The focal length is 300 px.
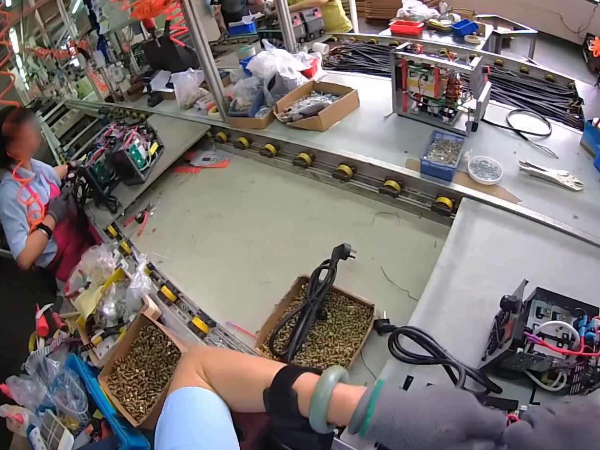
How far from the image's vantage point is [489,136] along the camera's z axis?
2.437ft

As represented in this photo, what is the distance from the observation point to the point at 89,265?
74.3 cm

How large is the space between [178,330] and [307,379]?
0.446m

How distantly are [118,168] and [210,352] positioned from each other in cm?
101.4

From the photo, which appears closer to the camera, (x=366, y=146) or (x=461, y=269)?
(x=461, y=269)

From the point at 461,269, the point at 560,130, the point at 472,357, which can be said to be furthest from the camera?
the point at 560,130

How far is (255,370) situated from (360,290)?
16.42 inches

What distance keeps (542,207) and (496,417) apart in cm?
60.2

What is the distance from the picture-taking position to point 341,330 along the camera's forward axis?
1.916 ft

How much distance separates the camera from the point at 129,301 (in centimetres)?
59.3

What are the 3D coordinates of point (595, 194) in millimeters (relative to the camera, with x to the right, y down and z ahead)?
(805, -76, 513)

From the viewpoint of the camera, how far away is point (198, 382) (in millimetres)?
261

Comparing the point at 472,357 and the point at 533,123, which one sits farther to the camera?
the point at 533,123

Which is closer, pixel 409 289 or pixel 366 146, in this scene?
pixel 409 289

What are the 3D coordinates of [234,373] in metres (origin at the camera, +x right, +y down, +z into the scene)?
(-0.068, 0.147, 0.266)

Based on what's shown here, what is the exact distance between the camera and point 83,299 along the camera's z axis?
2.094 feet

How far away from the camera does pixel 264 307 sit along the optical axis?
2.285 feet

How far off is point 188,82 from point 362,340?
4.539 feet

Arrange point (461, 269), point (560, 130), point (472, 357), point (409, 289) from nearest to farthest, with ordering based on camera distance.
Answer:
point (472, 357) < point (461, 269) < point (409, 289) < point (560, 130)

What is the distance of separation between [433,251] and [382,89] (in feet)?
2.275

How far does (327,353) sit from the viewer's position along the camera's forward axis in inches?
21.84

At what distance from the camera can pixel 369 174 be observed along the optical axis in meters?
0.811

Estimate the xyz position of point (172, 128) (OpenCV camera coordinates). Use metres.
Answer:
(-0.616, -0.449, 1.278)
